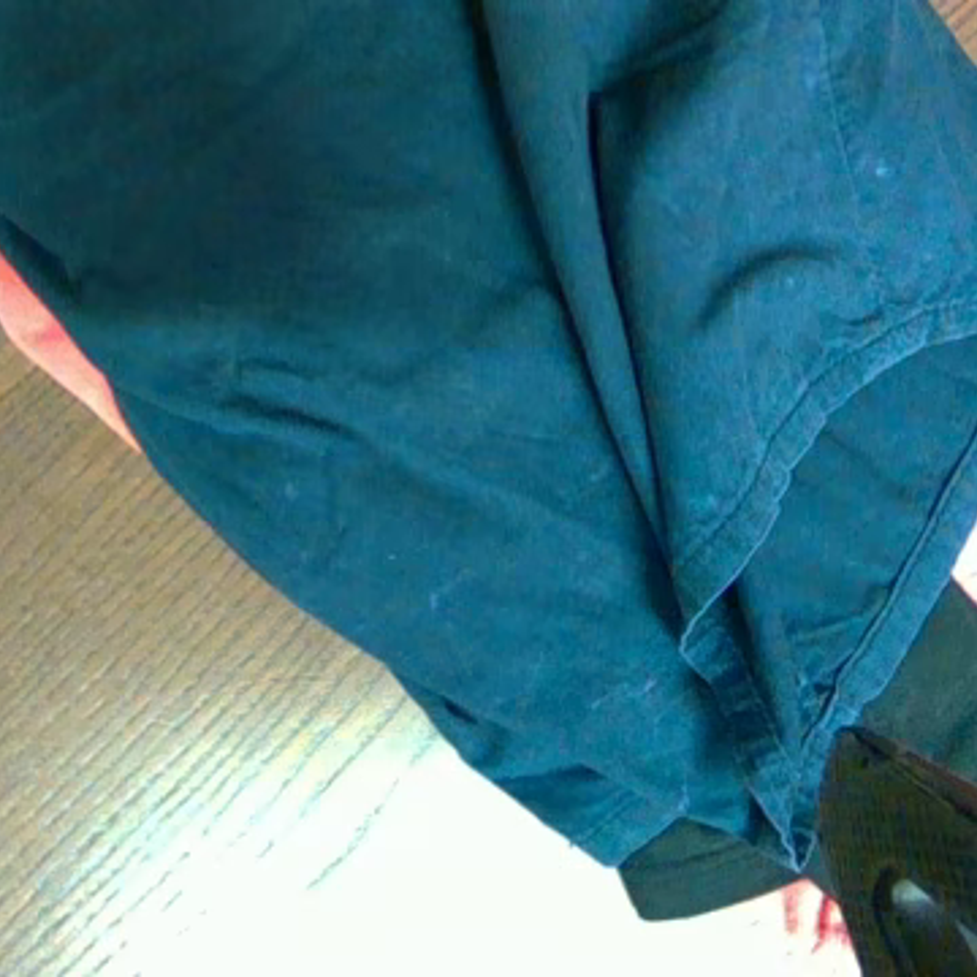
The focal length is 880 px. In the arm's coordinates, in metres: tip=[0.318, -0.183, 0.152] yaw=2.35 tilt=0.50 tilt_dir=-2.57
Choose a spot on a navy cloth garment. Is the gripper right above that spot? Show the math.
Navy cloth garment: at (576, 297)
Where the gripper would land: (317, 639)
Gap right in the picture ≈ 0.060 m
Gap up in the picture ≈ 0.087 m
Picture right, in the arm's axes = (cos(yaw), sin(yaw)) = (cos(2.35), sin(2.35)) = (-0.703, 0.711)
Picture up, in the arm's axes = (-sin(yaw), cos(yaw)) = (-0.711, -0.703)
Move = gap right * picture right + gap up * picture up = 0.060 * (-0.703, 0.711) + 0.087 * (-0.711, -0.703) = (-0.104, -0.019) m
Target = tip + move = (0.318, -0.183) + (-0.104, -0.019) = (0.214, -0.202) m
Length of the move = sqrt((-0.104)^2 + (-0.019)^2) = 0.106 m
Lined up (within 0.02 m)? 0.106 >= 0.02, so no
